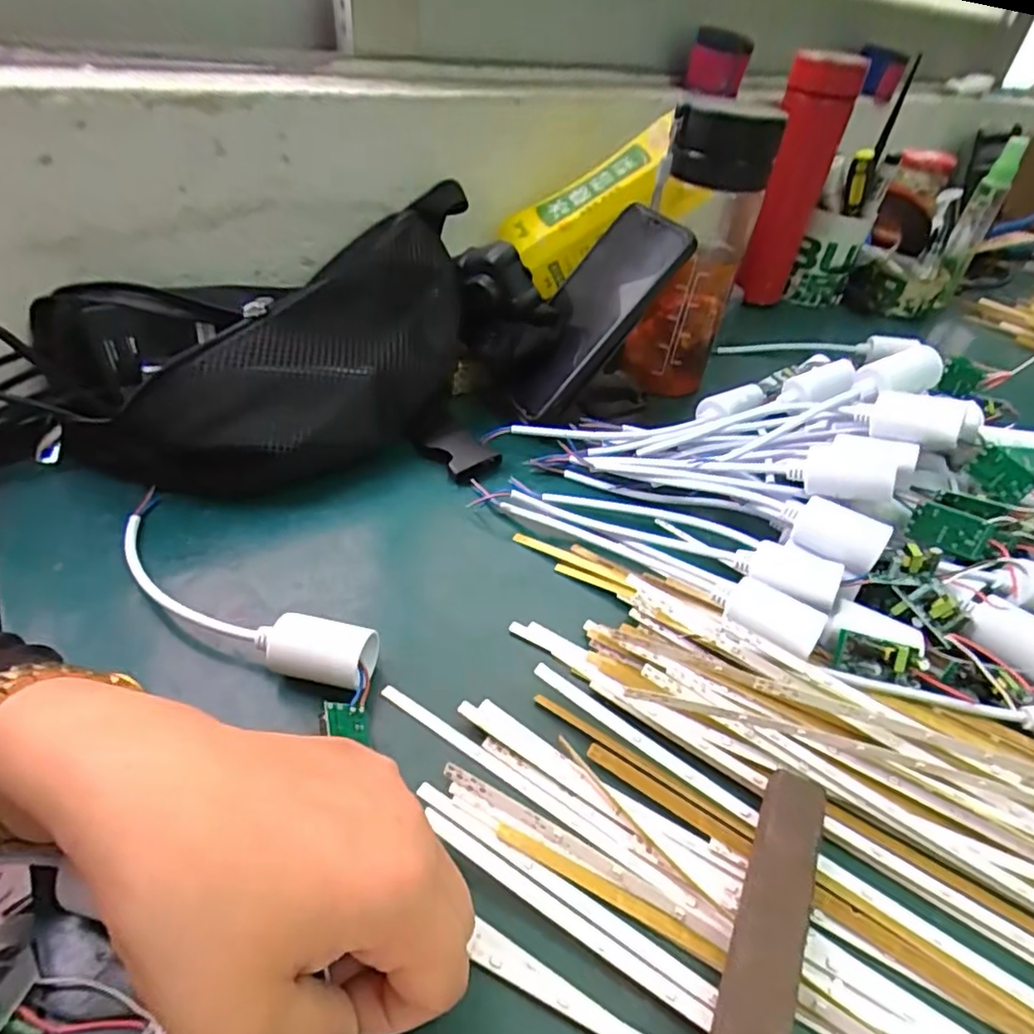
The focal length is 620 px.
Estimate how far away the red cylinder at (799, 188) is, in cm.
61.3
